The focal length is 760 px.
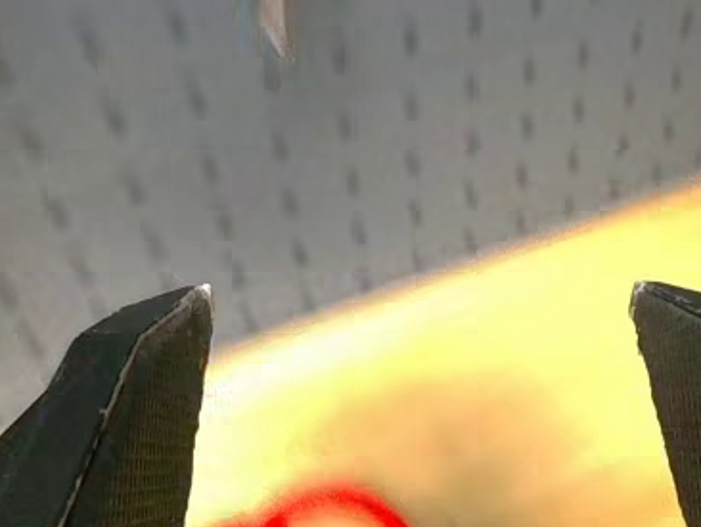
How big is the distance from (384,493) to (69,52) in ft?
0.55

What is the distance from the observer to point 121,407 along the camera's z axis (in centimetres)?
7.1

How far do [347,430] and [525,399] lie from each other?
64 mm

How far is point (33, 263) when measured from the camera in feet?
0.84

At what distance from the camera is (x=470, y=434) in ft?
0.86

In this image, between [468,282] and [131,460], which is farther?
[468,282]

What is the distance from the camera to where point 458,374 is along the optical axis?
0.28 metres

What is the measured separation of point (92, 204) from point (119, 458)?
196 mm

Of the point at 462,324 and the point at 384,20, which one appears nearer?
the point at 384,20

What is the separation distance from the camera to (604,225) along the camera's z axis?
0.34 meters

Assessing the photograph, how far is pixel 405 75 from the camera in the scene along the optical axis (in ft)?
0.87

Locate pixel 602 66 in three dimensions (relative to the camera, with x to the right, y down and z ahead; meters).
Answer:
(0.100, -0.079, 0.299)

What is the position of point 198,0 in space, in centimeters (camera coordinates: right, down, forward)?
(-4.5, -7.8, 22.2)

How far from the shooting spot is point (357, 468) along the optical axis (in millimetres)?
256

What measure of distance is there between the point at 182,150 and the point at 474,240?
0.440 ft

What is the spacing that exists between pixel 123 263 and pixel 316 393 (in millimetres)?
84

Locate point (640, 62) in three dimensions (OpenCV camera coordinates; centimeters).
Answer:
(11.9, -8.3, 30.6)

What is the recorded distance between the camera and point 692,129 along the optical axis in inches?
13.39

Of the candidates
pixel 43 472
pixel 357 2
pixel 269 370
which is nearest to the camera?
pixel 43 472

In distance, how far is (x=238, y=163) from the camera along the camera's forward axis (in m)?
0.26

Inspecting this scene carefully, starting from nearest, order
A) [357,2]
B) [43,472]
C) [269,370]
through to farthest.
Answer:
[43,472]
[357,2]
[269,370]

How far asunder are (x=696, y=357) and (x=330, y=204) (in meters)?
0.21
